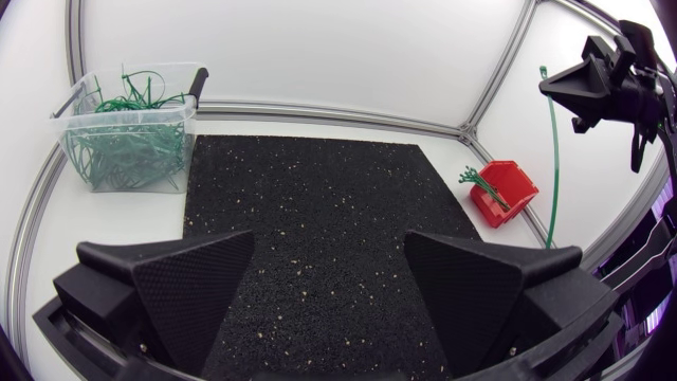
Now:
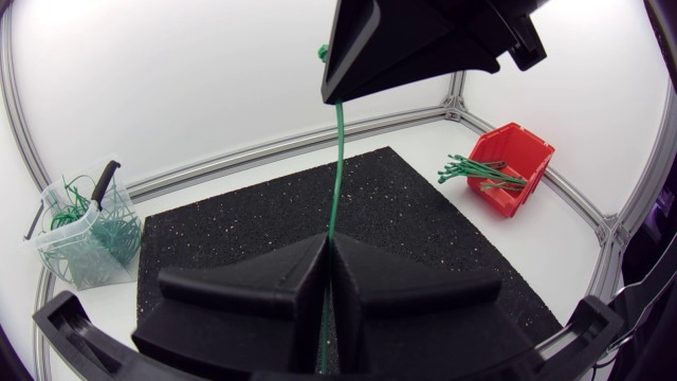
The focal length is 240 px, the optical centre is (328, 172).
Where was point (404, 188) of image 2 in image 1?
[427, 180]
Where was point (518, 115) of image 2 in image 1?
[519, 157]
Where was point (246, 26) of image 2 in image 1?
[352, 7]
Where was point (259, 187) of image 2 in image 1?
[317, 141]
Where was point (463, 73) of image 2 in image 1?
[486, 108]
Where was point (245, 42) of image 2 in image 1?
[345, 19]
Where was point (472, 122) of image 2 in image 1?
[478, 150]
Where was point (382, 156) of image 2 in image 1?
[412, 150]
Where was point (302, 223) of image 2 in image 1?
[355, 180]
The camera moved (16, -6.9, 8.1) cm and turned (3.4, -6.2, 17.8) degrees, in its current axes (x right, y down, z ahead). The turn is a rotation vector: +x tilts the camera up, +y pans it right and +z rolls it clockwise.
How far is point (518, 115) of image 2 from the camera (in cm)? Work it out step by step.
Same point in image 1: (519, 157)
Lens distortion: too large to triangulate
Estimated depth ≈ 53.6 cm
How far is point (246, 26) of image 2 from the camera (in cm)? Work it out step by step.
Same point in image 1: (352, 7)
Lens distortion: too large to triangulate
Estimated depth ≈ 41.3 cm
